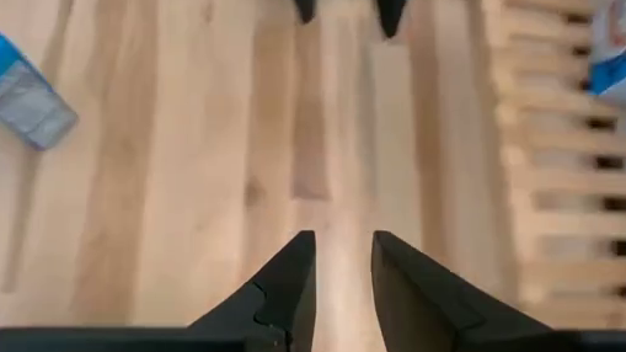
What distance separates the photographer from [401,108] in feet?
1.436

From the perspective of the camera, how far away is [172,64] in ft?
1.287

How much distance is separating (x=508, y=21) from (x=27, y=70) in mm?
332

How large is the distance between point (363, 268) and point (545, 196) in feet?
0.595

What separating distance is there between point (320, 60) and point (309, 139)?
0.094 metres

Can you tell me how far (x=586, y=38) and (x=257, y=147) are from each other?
10.92 inches

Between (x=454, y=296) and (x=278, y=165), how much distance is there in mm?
326

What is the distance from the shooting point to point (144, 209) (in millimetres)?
347

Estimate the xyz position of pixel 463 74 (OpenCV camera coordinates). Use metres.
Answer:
(0.177, -0.120, 0.470)

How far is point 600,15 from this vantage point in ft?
0.918

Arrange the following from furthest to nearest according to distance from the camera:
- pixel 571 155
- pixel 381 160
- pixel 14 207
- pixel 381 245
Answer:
pixel 381 160 > pixel 14 207 > pixel 571 155 > pixel 381 245

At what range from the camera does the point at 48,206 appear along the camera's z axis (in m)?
0.330

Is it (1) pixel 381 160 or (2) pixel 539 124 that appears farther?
(1) pixel 381 160

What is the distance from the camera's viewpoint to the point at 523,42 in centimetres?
27.3

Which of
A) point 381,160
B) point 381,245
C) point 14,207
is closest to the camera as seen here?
point 381,245

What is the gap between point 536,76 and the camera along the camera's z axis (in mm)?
271

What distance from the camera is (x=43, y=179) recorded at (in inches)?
13.21

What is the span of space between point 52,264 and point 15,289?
32mm

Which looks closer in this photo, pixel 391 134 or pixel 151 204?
pixel 151 204

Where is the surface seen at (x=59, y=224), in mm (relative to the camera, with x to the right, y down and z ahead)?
(-215, 41, 328)

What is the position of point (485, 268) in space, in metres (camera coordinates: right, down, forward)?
(0.178, 0.096, 0.409)

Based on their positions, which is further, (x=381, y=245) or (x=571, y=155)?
(x=571, y=155)

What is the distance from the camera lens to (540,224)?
0.768ft
